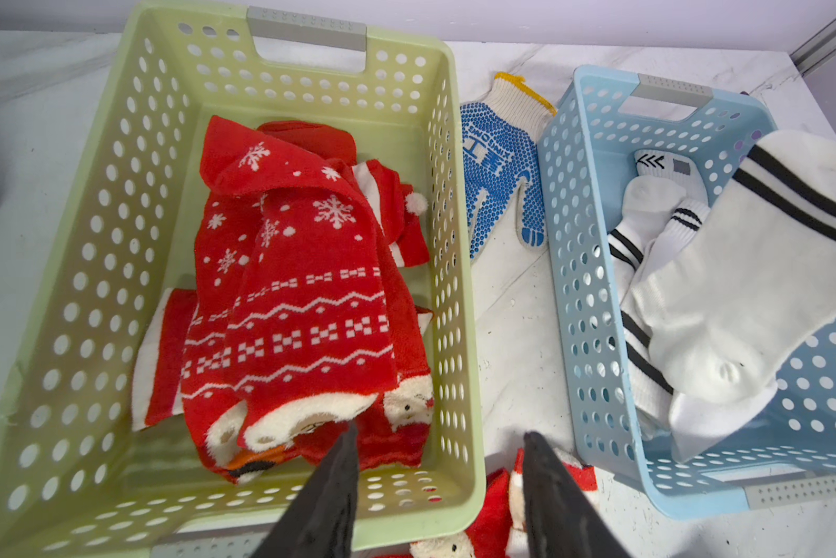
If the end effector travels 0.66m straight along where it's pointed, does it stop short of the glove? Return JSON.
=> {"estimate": false}
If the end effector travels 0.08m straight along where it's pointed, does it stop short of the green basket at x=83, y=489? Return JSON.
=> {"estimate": false}
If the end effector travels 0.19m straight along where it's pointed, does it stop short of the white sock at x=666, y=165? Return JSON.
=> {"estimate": true}
